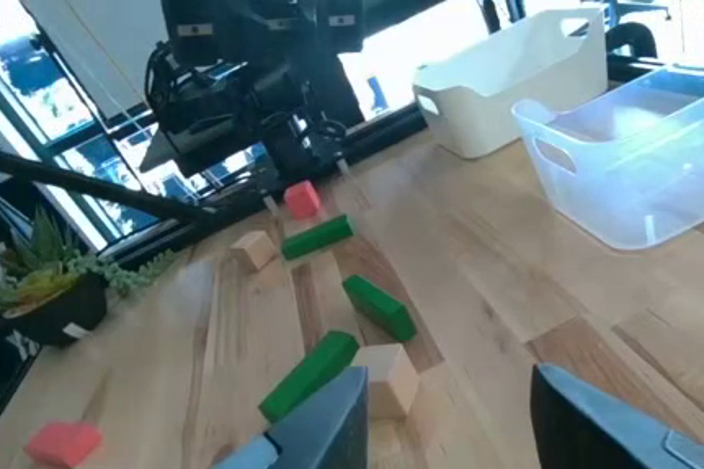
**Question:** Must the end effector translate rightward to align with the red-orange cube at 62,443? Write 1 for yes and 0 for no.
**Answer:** 0

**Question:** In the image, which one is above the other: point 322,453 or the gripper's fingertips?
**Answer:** the gripper's fingertips

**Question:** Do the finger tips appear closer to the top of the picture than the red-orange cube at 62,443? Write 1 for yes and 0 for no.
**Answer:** 1

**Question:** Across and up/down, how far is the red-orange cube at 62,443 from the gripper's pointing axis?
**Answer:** 10.7 in to the left, 7.4 in down

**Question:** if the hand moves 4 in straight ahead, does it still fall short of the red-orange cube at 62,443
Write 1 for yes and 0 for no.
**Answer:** 1

